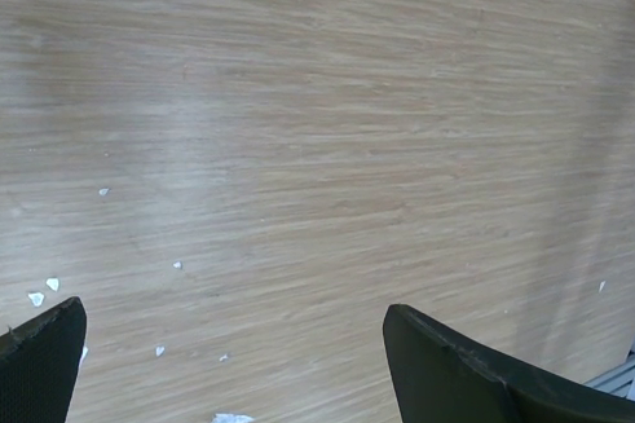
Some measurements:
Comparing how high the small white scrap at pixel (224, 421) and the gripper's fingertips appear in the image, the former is lower.
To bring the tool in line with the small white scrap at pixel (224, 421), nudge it left.
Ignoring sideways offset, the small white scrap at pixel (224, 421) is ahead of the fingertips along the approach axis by 4.5 centimeters.
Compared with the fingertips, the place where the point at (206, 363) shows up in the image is lower.
